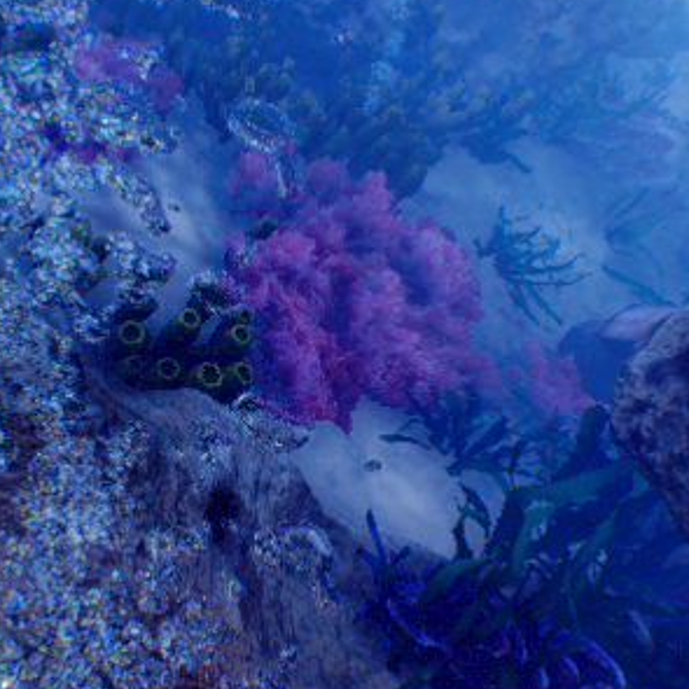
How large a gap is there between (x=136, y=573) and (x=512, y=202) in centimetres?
841

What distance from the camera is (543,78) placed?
11315mm

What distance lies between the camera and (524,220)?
33.2 feet

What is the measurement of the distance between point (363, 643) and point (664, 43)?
12841 millimetres

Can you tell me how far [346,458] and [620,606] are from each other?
1.97 m

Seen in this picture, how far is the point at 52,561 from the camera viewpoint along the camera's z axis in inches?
95.6

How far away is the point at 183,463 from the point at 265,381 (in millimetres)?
1768

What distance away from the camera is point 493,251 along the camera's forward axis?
8.71m

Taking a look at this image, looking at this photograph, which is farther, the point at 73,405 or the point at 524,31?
the point at 524,31

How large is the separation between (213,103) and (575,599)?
5520 millimetres

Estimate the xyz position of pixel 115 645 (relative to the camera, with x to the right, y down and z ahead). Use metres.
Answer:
(-0.86, 1.13, 2.64)

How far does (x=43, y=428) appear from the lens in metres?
2.41

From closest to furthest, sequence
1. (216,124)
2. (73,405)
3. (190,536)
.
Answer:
1. (73,405)
2. (190,536)
3. (216,124)

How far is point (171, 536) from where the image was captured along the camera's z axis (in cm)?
294

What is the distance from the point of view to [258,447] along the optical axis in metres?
3.99

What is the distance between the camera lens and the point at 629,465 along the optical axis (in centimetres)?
527

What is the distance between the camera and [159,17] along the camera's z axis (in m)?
8.05

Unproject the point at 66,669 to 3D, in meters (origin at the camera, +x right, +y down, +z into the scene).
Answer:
(-0.99, 1.16, 2.49)

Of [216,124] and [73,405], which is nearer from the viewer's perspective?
[73,405]

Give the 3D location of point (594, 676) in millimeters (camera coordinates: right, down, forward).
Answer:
(1330, 1825, 4241)

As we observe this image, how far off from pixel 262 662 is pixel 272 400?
7.26 feet

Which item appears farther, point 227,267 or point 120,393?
point 227,267

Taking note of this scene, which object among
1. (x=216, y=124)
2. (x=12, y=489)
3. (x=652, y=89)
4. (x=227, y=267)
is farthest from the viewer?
(x=652, y=89)
